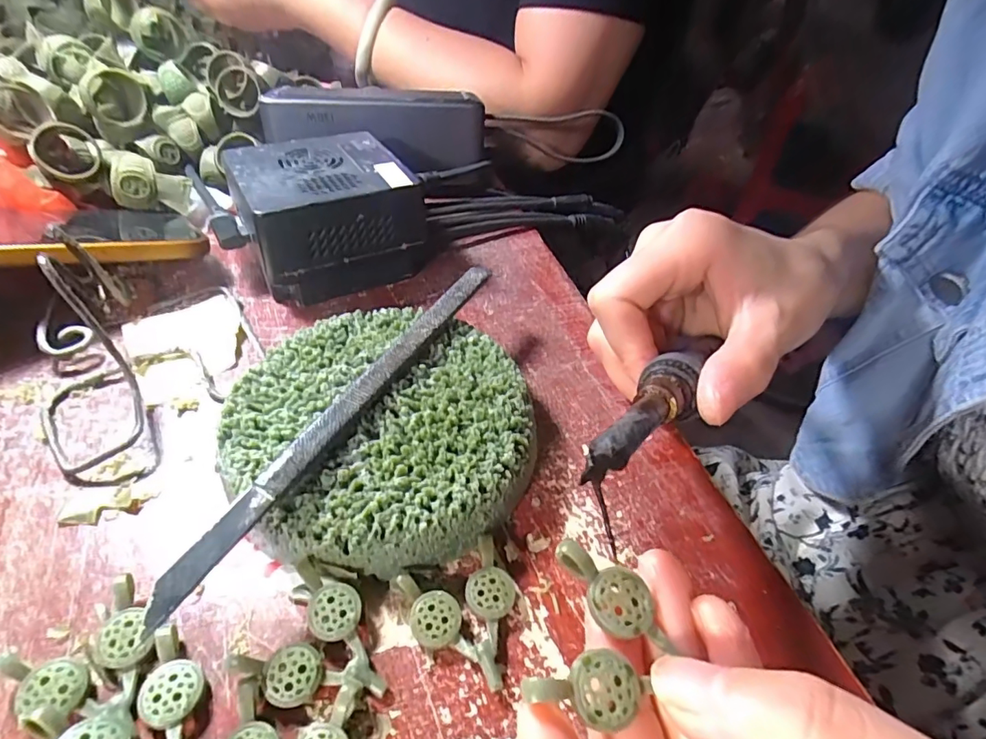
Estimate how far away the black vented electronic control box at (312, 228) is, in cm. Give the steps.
Edge pixels: (245, 231), (422, 185)
True size ~ 9.2 cm
Apparent size = sqrt((422 - 245)**2 + (231 - 185)**2) = 183 px
Focal length ~ 500 px
Distance from the camera = focal length * true size / apparent size = 500 * 9.2 / 183 = 25.1 cm
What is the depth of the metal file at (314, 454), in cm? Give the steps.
Edge pixels: (145, 616), (489, 272)
True size ~ 16.0 cm
Apparent size = sqrt((489 - 145)**2 + (616 - 272)**2) = 486 px
Distance from the camera = focal length * true size / apparent size = 500 * 16.0 / 486 = 16.5 cm
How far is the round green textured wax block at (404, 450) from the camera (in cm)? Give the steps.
Edge pixels: (216, 438), (537, 438)
True size ~ 11.1 cm
Apparent size = 537 - 216 = 321 px
Distance from the camera = focal length * true size / apparent size = 500 * 11.1 / 321 = 17.3 cm
